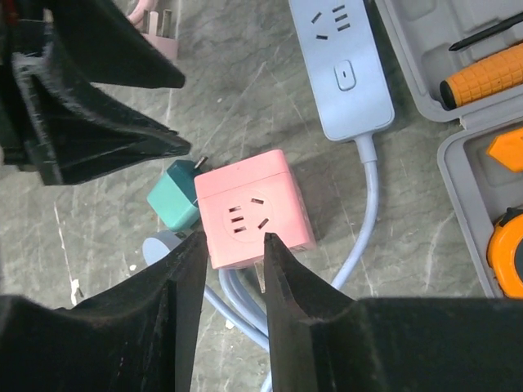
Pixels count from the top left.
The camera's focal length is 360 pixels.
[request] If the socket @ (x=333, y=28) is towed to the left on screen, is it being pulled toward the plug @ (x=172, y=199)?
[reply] yes
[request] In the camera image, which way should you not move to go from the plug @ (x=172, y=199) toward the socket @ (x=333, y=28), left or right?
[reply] left
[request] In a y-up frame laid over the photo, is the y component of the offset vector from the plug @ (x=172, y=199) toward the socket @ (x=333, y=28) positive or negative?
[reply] positive
